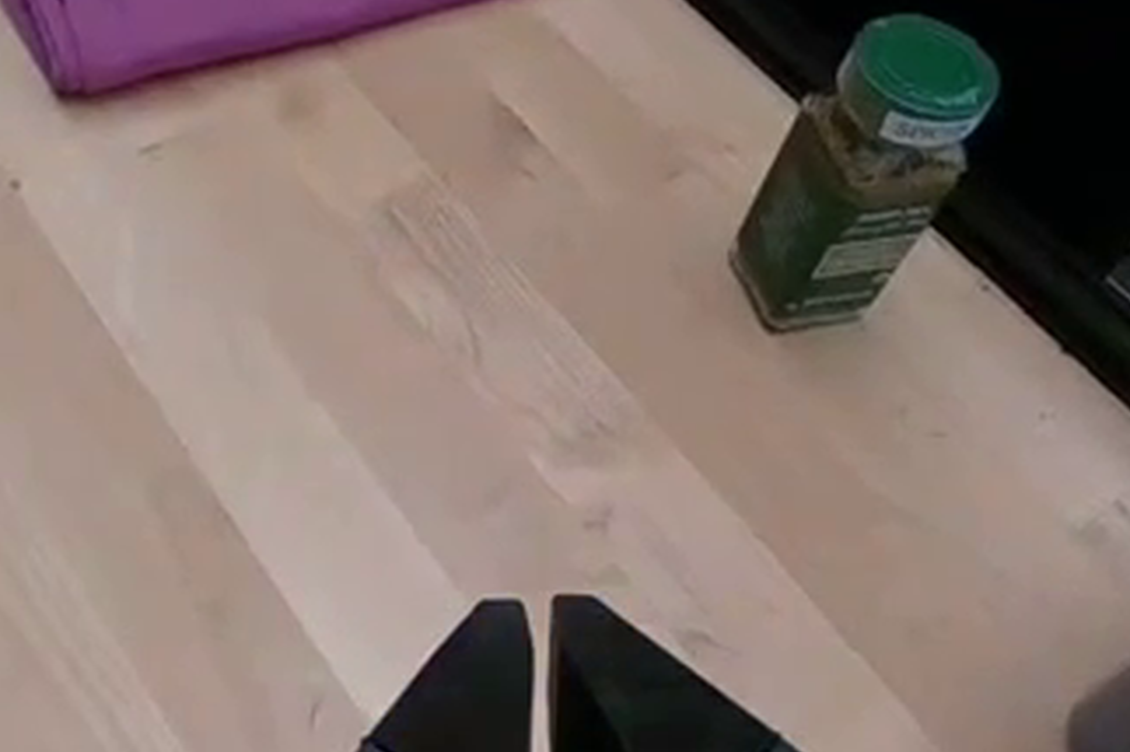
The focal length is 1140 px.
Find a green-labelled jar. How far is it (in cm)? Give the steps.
Pixel: (872, 162)
Opposite edges: (762, 319), (953, 34)
Size in pixels = sqrt((953 - 762)**2 + (319 - 34)**2) = 343 px
True size ~ 11.1 cm
Depth = focal length * true size / size in pixels = 1140 * 11.1 / 343 = 36.9 cm
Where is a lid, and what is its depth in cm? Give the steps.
Pixel: (918, 82)
Opposite edges: (850, 50), (981, 115)
Size in pixels = sqrt((981 - 850)**2 + (115 - 50)**2) = 146 px
True size ~ 4.3 cm
Depth = focal length * true size / size in pixels = 1140 * 4.3 / 146 = 33.6 cm
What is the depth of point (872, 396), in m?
0.405
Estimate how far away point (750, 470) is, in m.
0.384
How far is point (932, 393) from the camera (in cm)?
40.8
